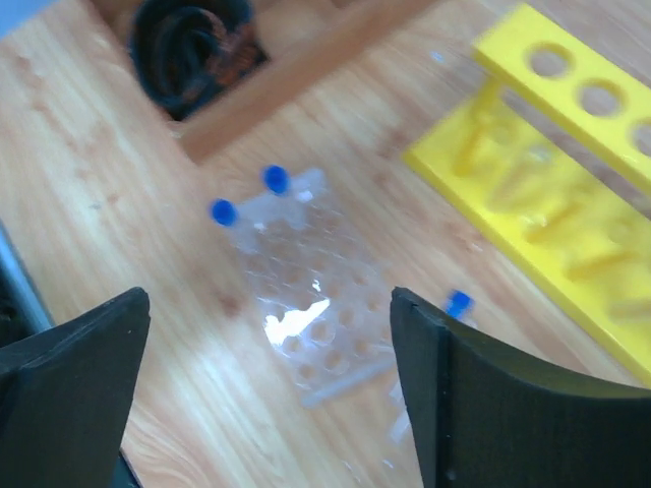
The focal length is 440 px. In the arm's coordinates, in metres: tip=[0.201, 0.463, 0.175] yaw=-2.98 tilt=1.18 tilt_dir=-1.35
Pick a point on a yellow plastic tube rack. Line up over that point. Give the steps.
Yellow plastic tube rack: pixel (622, 277)
Going straight down, the gripper lands at: (312, 340)
Offset right in the picture ≈ 0.191 m
Offset up in the picture ≈ 0.034 m
Picture right, in the arm's axes = (cos(yaw), sin(yaw)) = (cos(-2.98), sin(-2.98)) = (-0.987, -0.161)
Picture up, in the arm's axes = (-sin(yaw), cos(yaw)) = (0.161, -0.987)
Move = offset right × picture right + offset up × picture up = 0.191 × (-0.987, -0.161) + 0.034 × (0.161, -0.987) = (-0.183, -0.064) m
New position = tip + move = (0.201, 0.463) + (-0.183, -0.064) = (0.018, 0.399) m
Length of the move = √((-0.183)² + (-0.064)²) = 0.194 m
Lined up to begin with (within 0.02 m)? 0.194 ≥ 0.02, so no
